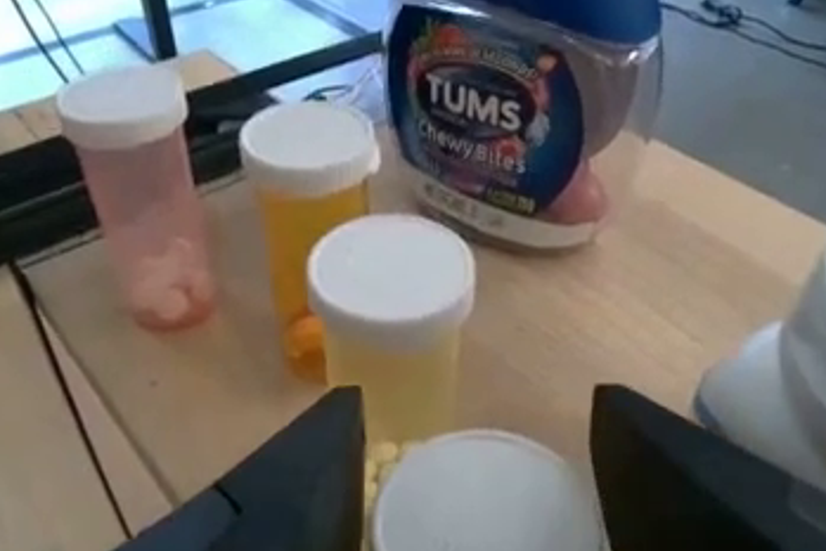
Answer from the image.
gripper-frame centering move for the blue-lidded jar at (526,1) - 1.3 cm right and 5.5 cm up
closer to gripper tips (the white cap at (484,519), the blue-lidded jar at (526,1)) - the white cap
